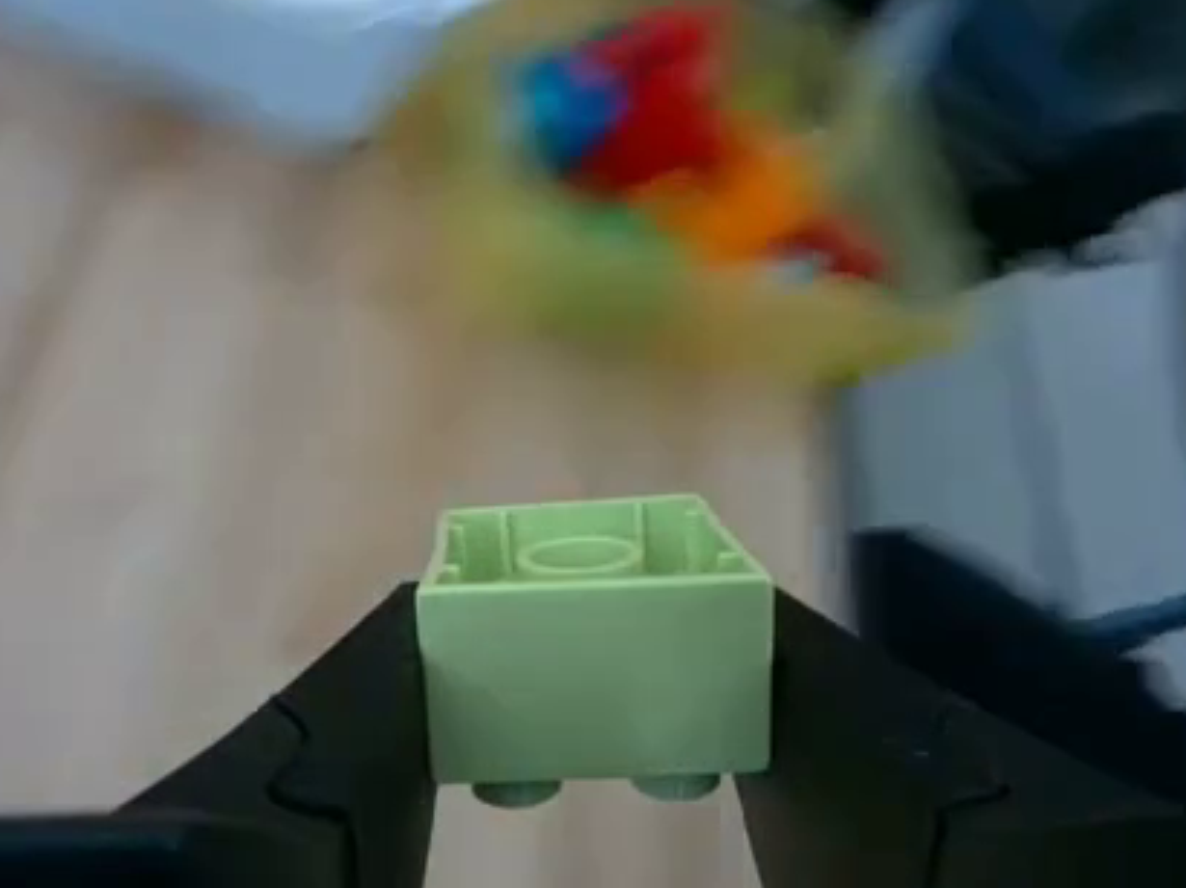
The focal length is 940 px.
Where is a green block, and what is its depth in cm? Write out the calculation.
Pixel: (597, 637)
Opposite edges: (424, 659), (771, 641)
Size in the image = sqrt((771 - 424)^2 + (659 - 641)^2) = 347 px
Real size ≈ 3.2 cm
Depth = focal length * real size / size in the image = 940 * 3.2 / 347 = 8.7 cm
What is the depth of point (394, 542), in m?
0.30
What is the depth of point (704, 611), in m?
0.08
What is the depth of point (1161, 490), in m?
2.57
